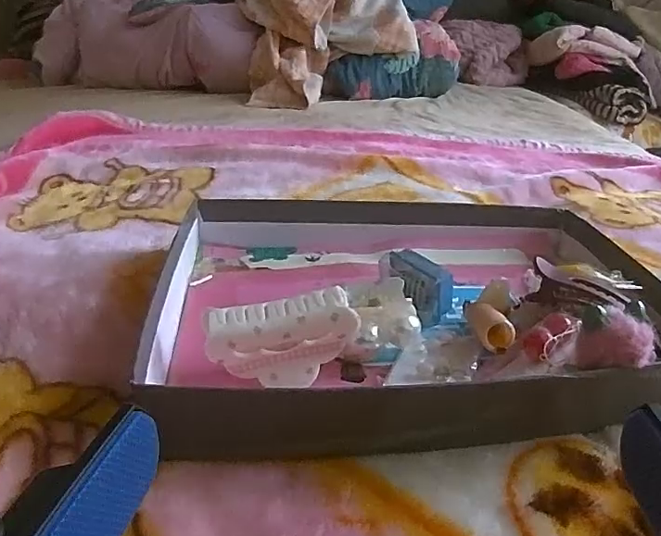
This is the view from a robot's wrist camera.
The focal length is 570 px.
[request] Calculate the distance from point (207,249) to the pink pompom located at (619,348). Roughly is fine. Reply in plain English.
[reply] The straight-line distance between point (207,249) and the pink pompom located at (619,348) is 293 mm.
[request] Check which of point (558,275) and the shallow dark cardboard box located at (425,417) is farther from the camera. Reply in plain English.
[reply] Of the two, point (558,275) and the shallow dark cardboard box located at (425,417), the farther is point (558,275).
